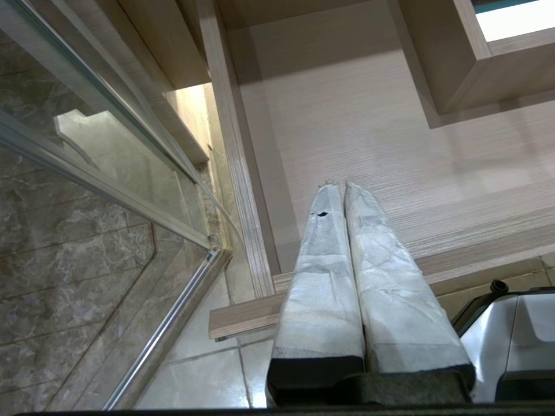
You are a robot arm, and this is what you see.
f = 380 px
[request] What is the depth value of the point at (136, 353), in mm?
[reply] 635
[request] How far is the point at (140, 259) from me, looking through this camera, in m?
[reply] 0.695
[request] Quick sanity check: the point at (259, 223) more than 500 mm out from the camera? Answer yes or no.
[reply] No.
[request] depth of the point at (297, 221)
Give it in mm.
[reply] 452
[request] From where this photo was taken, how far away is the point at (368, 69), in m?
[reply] 0.493
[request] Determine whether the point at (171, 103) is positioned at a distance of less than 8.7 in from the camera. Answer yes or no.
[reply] No.
